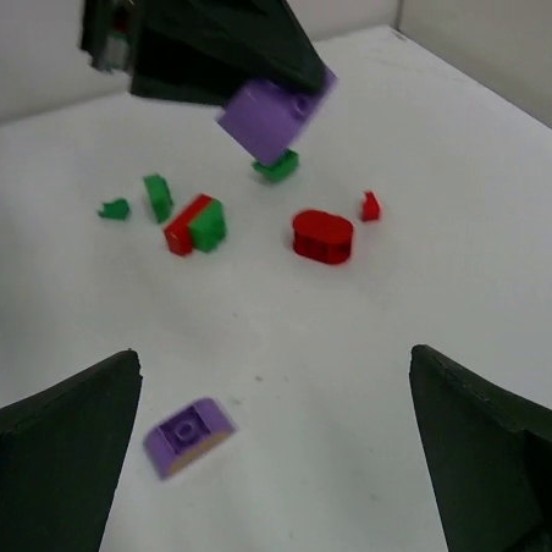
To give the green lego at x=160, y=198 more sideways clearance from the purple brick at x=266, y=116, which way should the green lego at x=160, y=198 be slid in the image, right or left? Left.
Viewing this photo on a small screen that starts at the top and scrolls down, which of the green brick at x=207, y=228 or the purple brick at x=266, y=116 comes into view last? The green brick.
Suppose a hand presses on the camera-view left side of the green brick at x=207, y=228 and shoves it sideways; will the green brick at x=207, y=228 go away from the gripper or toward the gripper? Toward the gripper.
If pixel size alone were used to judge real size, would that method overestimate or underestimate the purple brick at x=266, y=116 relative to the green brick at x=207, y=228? Overestimate.
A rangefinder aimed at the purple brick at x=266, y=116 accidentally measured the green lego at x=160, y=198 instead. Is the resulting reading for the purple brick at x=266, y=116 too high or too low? Too high.
